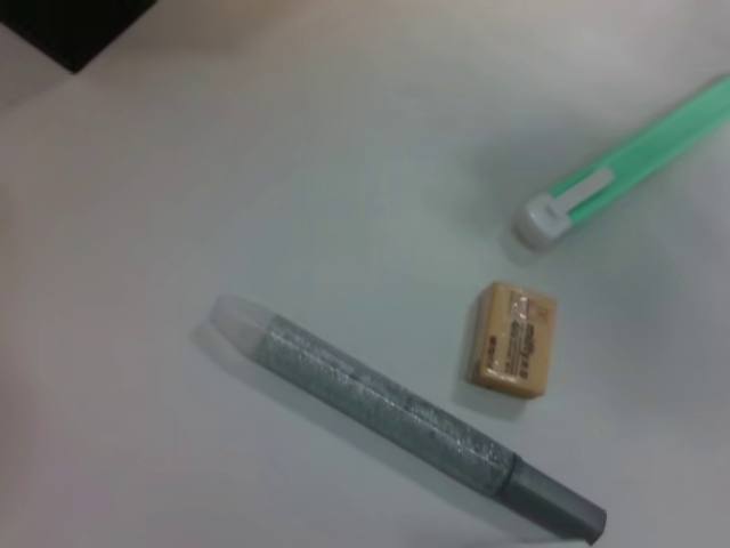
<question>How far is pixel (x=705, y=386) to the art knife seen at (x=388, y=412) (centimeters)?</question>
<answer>11.5 cm</answer>
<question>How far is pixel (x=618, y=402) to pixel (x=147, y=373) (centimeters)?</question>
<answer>15.0 cm</answer>
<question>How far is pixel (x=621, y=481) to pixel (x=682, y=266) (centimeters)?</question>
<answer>8.2 cm</answer>
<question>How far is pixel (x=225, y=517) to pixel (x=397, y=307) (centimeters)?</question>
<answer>8.1 cm</answer>
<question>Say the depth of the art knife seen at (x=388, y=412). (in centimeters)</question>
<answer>20.2 cm</answer>
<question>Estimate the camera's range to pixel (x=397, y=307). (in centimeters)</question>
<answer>22.4 cm</answer>
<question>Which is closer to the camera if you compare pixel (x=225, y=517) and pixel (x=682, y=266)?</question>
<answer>pixel (x=225, y=517)</answer>
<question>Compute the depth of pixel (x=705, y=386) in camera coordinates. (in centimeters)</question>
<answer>23.9 cm</answer>
